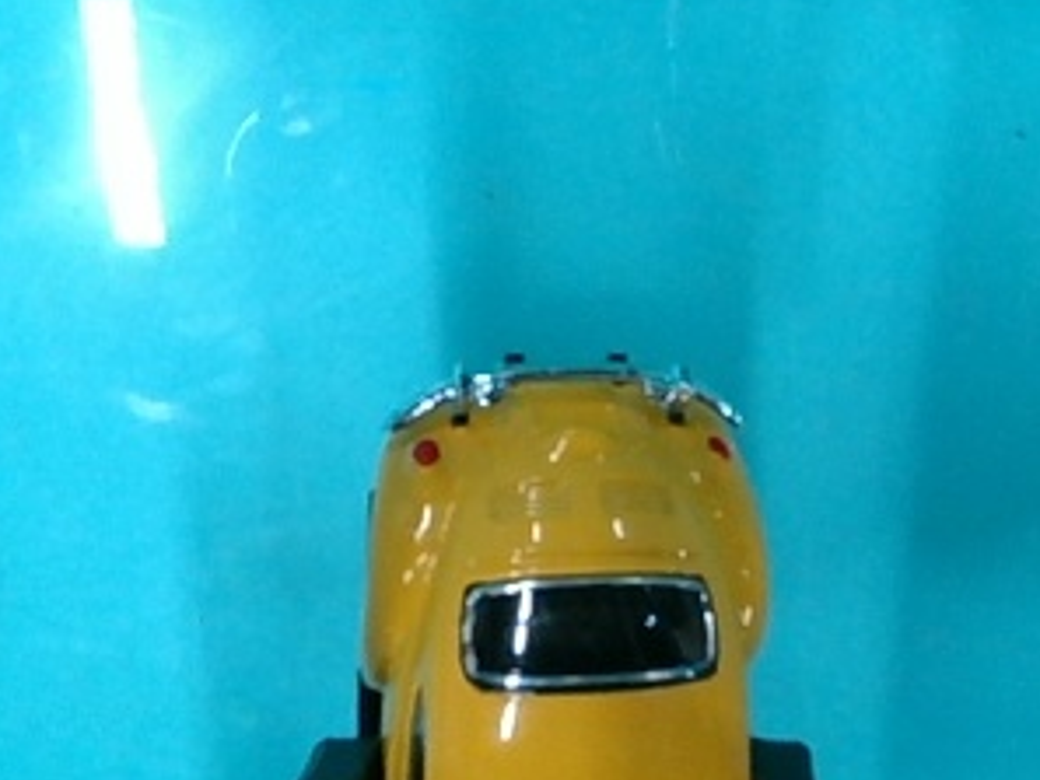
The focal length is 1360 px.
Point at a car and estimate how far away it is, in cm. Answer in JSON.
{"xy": [565, 676], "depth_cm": 13.6}
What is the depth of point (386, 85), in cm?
19.8
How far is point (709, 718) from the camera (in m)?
0.14
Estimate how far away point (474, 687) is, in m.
0.14
